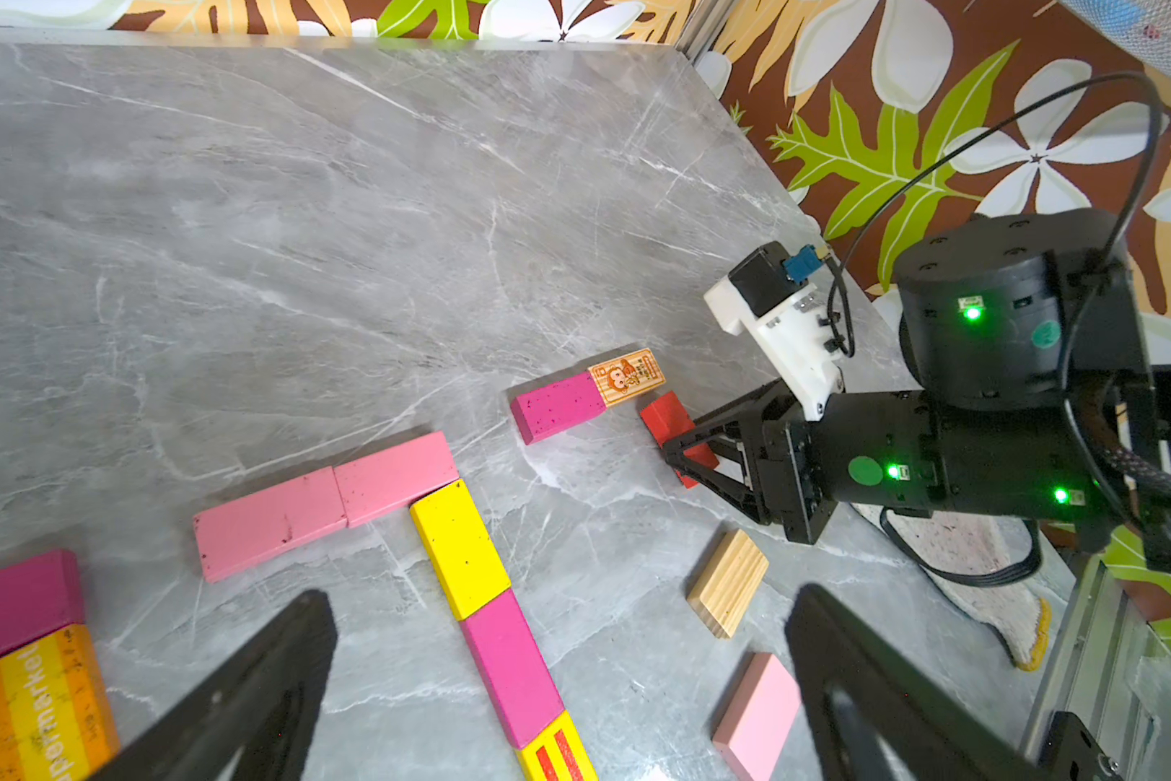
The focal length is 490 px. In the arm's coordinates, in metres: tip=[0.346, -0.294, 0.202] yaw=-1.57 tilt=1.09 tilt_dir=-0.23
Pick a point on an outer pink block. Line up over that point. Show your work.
Outer pink block: pixel (498, 634)
Going straight down, the gripper lands at: (409, 655)
Gap right in the picture ≈ 0.041 m
Gap up in the picture ≈ 0.008 m
Picture right, in the arm's axes = (cos(yaw), sin(yaw)) = (cos(-1.57), sin(-1.57)) = (0.001, -1.000)
Picture up, in the arm's axes = (-sin(yaw), cos(yaw)) = (1.000, 0.001)
Move = gap right × picture right + gap up × picture up = 0.041 × (0.001, -1.000) + 0.008 × (1.000, 0.001) = (0.008, -0.041) m
New position = tip + move = (0.346, -0.294) + (0.008, -0.041) = (0.354, -0.335) m
Length of the move = √(0.008² + (-0.041)²) = 0.042 m
Lined up before moving (within 0.02 m)? 0.042 ≥ 0.02, so no
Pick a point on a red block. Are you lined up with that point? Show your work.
Red block: pixel (666, 418)
Going straight down, the gripper lands at: (409, 655)
Gap right in the picture ≈ 0.156 m
Gap up in the picture ≈ 0.138 m
Picture right, in the arm's axes = (cos(yaw), sin(yaw)) = (cos(-1.57), sin(-1.57)) = (0.001, -1.000)
Picture up, in the arm's axes = (-sin(yaw), cos(yaw)) = (1.000, 0.001)
Move = gap right × picture right + gap up × picture up = 0.156 × (0.001, -1.000) + 0.138 × (1.000, 0.001) = (0.138, -0.156) m
New position = tip + move = (0.346, -0.294) + (0.138, -0.156) = (0.484, -0.450) m
Length of the move = √(0.138² + (-0.156)²) = 0.208 m
Lined up (within 0.02 m)? 0.208 ≥ 0.02, so no
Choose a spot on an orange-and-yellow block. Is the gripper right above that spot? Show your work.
Orange-and-yellow block: pixel (40, 692)
Going straight down, the gripper lands at: (409, 655)
Gap right in the picture ≈ -0.134 m
Gap up in the picture ≈ -0.013 m
Picture right, in the arm's axes = (cos(yaw), sin(yaw)) = (cos(-1.57), sin(-1.57)) = (0.001, -1.000)
Picture up, in the arm's axes = (-sin(yaw), cos(yaw)) = (1.000, 0.001)
Move = gap right × picture right + gap up × picture up = -0.134 × (0.001, -1.000) + (-0.013) × (1.000, 0.001) = (-0.013, 0.134) m
New position = tip + move = (0.346, -0.294) + (-0.013, 0.134) = (0.333, -0.160) m
Length of the move = √((-0.013)² + 0.134²) = 0.135 m
Lined up (within 0.02 m)? 0.135 ≥ 0.02, so no
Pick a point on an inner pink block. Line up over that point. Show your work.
Inner pink block: pixel (757, 722)
Going straight down, the gripper lands at: (409, 655)
Gap right in the picture ≈ 0.200 m
Gap up in the picture ≈ -0.030 m
Picture right, in the arm's axes = (cos(yaw), sin(yaw)) = (cos(-1.57), sin(-1.57)) = (0.001, -1.000)
Picture up, in the arm's axes = (-sin(yaw), cos(yaw)) = (1.000, 0.001)
Move = gap right × picture right + gap up × picture up = 0.200 × (0.001, -1.000) + (-0.030) × (1.000, 0.001) = (-0.030, -0.200) m
New position = tip + move = (0.346, -0.294) + (-0.030, -0.200) = (0.316, -0.494) m
Length of the move = √((-0.030)² + (-0.200)²) = 0.202 m
Lined up before moving (within 0.02 m)? 0.202 ≥ 0.02, so no
